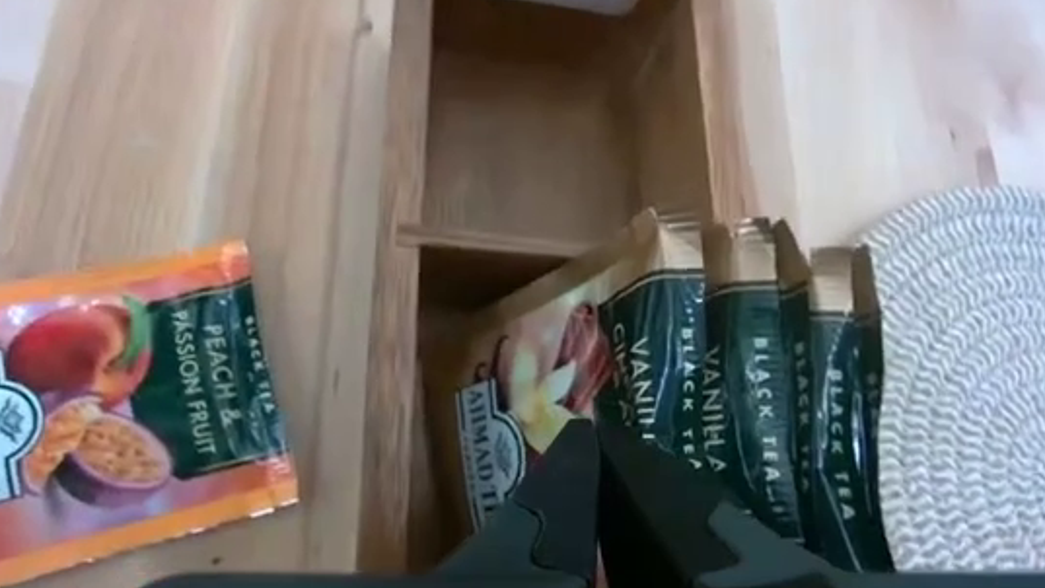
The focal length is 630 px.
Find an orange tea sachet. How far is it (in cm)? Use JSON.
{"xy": [96, 433], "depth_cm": 13.5}
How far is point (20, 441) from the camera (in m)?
0.13
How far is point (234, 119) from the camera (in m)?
0.17
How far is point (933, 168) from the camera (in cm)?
22.3
